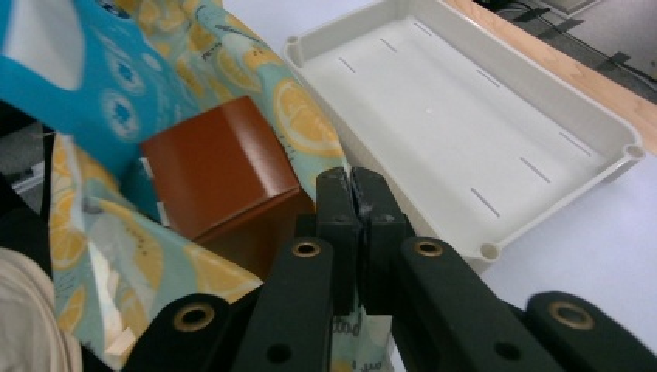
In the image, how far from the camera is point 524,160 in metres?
0.325

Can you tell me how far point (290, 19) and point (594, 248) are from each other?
45.1cm

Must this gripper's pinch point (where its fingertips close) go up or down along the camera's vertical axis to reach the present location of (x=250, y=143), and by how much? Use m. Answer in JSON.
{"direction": "up", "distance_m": 0.022}

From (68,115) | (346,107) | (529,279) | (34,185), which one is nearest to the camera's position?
(68,115)

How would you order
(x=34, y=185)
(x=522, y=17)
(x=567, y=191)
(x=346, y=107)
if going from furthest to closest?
(x=522, y=17), (x=34, y=185), (x=346, y=107), (x=567, y=191)

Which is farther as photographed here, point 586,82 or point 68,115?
point 586,82

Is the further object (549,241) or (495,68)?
(495,68)

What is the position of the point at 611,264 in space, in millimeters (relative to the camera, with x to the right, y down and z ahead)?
(230, 64, 271)

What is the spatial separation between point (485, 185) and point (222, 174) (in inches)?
10.62

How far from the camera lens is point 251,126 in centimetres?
13.1

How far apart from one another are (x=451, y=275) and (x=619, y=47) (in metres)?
1.839

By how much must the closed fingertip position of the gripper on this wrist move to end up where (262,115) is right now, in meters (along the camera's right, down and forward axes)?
(-0.034, -0.033, 0.017)

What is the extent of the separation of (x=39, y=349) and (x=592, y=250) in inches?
18.39

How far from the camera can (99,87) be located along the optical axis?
11.9 cm

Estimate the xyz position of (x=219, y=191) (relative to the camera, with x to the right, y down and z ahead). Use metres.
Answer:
(-0.037, 0.002, 0.115)

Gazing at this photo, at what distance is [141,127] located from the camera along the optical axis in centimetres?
13.4

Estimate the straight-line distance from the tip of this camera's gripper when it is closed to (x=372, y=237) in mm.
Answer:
34

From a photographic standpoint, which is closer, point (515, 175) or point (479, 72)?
point (515, 175)

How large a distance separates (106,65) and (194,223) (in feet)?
0.268

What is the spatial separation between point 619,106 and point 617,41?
4.658 ft

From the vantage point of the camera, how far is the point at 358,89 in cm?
39.4

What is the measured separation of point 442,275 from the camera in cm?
6.4

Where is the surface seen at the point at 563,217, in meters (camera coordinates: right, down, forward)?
(0.208, 0.028, 0.296)

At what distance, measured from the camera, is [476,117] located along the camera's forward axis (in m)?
0.358

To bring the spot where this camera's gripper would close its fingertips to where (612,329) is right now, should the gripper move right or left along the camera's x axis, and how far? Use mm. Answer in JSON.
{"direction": "right", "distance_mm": 36}

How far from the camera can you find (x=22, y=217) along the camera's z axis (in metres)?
0.401

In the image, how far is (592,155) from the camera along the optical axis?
32.0cm
